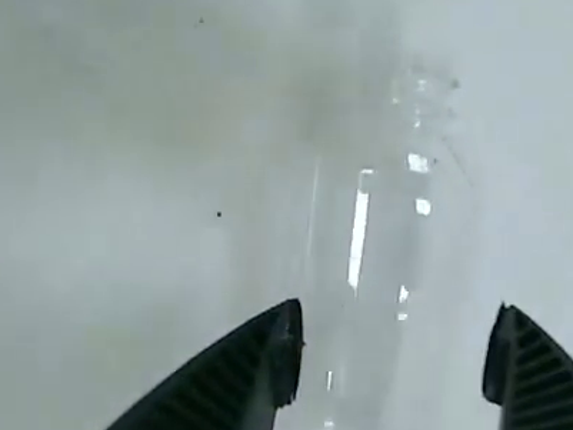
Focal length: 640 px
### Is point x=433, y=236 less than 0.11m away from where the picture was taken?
No

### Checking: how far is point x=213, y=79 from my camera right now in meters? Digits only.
0.154

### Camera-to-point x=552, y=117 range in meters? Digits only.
0.154

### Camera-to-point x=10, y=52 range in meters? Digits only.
0.154

